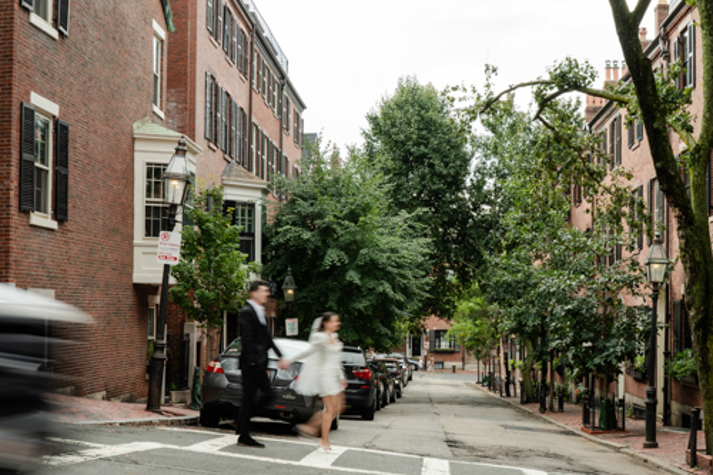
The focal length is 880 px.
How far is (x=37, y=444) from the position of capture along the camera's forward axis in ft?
15.2

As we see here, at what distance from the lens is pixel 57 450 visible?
491 centimetres

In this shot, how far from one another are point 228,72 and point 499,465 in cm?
2315

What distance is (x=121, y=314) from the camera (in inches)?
803

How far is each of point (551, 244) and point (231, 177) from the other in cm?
1105

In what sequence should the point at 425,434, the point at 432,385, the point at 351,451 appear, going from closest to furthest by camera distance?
the point at 351,451 < the point at 425,434 < the point at 432,385

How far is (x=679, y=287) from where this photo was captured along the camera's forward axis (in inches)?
952

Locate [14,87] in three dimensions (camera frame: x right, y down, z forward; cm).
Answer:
(-575, -251, 1531)

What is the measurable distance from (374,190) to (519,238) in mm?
5175

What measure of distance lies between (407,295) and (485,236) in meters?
10.2

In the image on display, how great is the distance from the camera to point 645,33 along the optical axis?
35.0m

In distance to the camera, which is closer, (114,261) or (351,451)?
(351,451)

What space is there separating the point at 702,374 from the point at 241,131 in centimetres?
2428

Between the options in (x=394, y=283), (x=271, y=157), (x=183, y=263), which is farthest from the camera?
(x=271, y=157)

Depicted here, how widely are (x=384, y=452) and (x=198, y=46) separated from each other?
18939 millimetres

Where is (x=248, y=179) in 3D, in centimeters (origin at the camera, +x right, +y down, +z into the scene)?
(-364, -197, 3027)

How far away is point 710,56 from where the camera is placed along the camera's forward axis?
44.7 ft

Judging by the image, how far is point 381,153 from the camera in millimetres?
35147

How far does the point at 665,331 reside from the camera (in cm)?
2495

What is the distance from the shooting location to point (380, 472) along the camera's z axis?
989 centimetres

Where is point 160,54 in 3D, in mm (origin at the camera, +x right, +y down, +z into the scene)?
(-5334, -4962, 24638)

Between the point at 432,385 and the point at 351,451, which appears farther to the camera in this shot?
the point at 432,385

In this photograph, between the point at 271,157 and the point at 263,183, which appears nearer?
the point at 263,183
